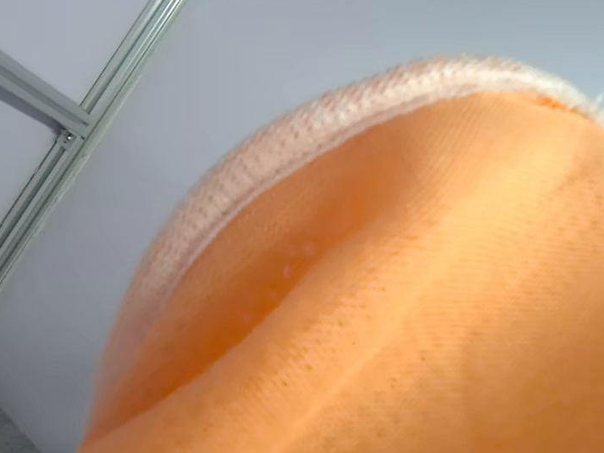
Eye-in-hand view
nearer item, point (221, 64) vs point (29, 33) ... Point (29, 33).
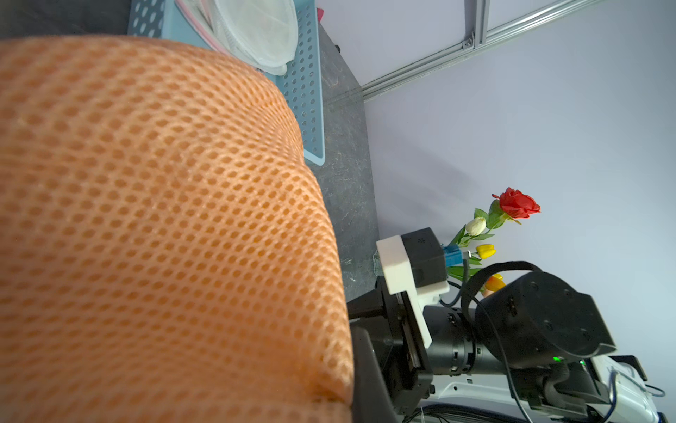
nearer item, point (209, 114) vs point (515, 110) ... Point (209, 114).
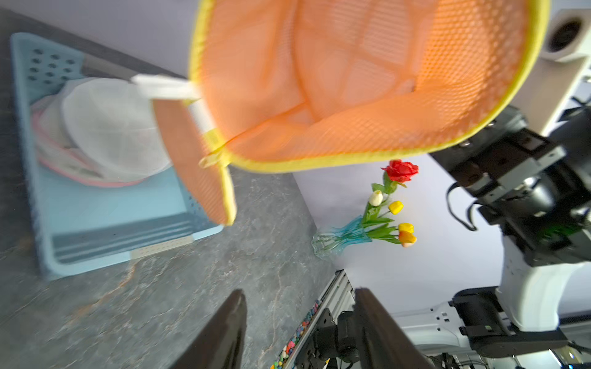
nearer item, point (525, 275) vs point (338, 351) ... Point (525, 275).
